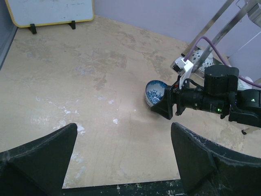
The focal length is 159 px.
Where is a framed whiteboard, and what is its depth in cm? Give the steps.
Pixel: (48, 10)
Edges: (10, 13), (93, 13)
Apparent size = 93 - 10 = 83 px
True size ≈ 29.5 cm
Depth = focal length × true size / apparent size = 159 × 29.5 / 83 = 56.5 cm
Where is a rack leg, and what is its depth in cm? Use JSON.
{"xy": [213, 21], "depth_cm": 65.6}
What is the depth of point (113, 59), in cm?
63.4
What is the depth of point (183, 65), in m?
0.40
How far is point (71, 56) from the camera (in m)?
0.56
